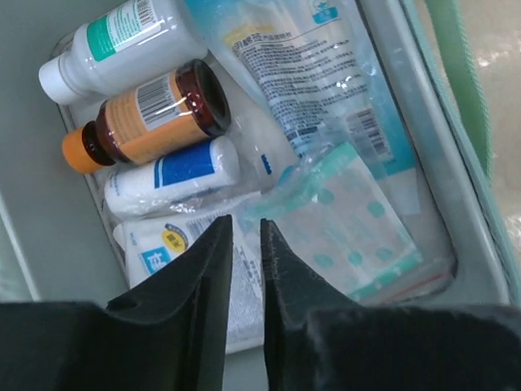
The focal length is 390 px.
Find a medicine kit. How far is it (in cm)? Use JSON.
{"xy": [37, 225], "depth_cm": 20.9}
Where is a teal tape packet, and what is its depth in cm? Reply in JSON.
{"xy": [276, 16], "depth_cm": 22.0}
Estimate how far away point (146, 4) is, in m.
0.20
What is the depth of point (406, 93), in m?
0.18
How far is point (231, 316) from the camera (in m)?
0.23
